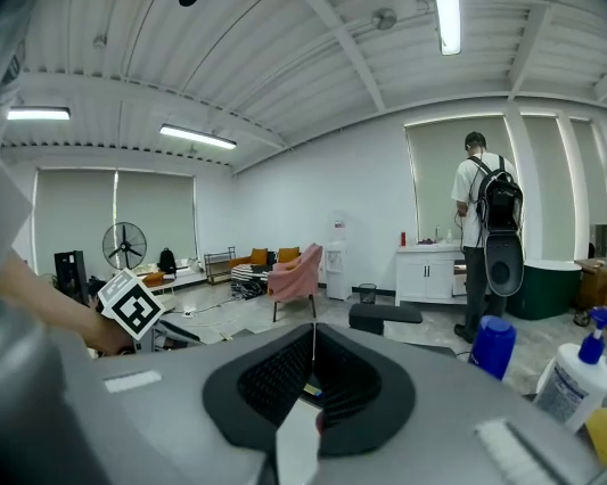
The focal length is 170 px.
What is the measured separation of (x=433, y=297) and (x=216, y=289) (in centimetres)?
343.1

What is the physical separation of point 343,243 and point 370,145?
4.906ft

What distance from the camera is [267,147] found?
10.342ft

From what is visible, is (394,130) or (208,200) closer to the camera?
(394,130)

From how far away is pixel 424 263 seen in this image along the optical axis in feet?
5.12

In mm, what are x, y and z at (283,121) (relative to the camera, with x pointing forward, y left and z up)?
(2353, 343, 1877)

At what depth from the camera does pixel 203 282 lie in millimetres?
3475

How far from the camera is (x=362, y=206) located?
2.36 meters

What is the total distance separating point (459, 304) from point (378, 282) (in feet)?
3.58

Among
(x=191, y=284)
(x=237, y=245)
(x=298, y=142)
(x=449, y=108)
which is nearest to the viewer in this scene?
(x=449, y=108)

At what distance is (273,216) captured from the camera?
11.049ft

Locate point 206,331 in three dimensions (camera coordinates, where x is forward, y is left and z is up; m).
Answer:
(1.650, 1.067, -0.970)

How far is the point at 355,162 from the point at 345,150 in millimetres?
265

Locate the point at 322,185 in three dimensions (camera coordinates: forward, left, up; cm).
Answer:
(270.1, -30.7, 93.5)

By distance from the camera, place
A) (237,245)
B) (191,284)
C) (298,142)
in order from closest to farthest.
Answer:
1. (298,142)
2. (191,284)
3. (237,245)

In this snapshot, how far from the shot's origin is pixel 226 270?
372.9 cm

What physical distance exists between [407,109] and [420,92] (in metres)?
0.35

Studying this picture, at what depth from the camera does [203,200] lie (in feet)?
11.57

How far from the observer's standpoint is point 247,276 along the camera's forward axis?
3058 mm

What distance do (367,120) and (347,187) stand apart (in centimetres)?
110.0

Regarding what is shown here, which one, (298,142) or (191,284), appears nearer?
(298,142)

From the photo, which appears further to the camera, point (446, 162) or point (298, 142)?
point (298, 142)

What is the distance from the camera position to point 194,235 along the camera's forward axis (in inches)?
136.84
